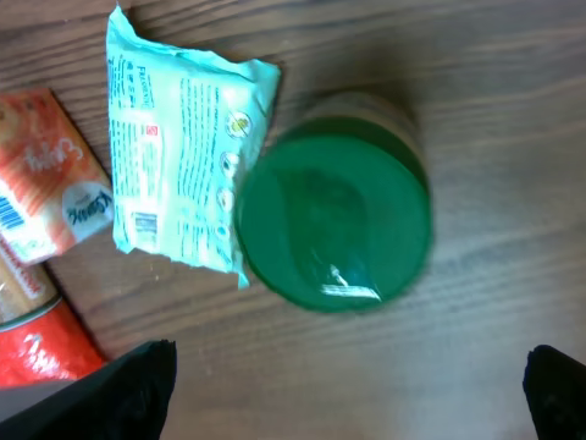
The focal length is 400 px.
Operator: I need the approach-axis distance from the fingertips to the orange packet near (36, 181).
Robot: approximately 9.9 centimeters
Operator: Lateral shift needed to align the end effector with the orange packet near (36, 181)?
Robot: left: 14.7 centimeters
